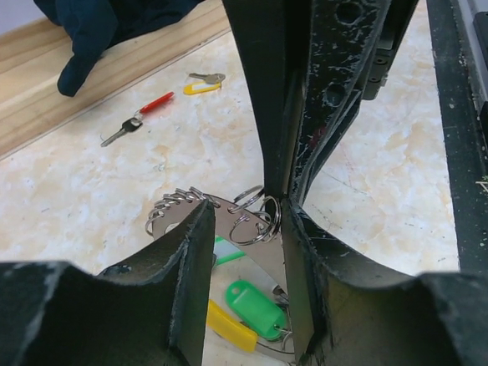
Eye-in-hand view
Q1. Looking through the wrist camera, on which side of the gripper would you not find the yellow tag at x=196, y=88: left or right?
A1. right

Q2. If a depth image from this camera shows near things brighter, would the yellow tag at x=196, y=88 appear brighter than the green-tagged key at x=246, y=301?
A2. no

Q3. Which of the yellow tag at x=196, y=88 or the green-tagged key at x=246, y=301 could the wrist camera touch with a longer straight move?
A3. the yellow tag

